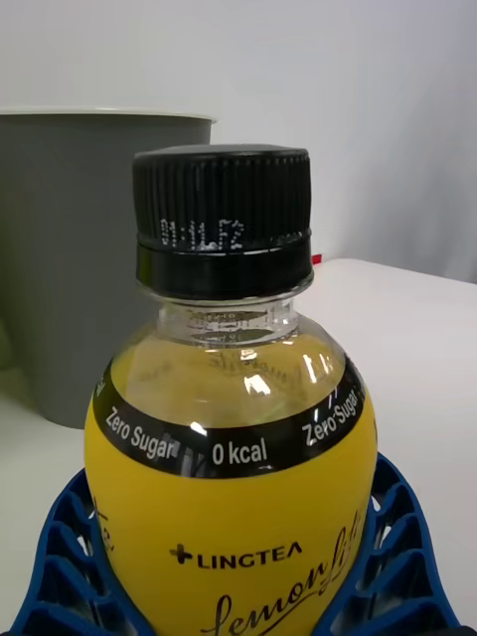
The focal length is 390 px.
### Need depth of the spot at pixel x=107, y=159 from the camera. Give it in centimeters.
23.2

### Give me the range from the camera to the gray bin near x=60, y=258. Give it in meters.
0.253

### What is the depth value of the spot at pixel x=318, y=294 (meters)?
0.577

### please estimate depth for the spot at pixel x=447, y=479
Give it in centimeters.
25.6

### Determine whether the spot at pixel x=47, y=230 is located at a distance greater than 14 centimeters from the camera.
yep

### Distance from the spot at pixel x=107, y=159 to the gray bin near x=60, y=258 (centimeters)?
7.1

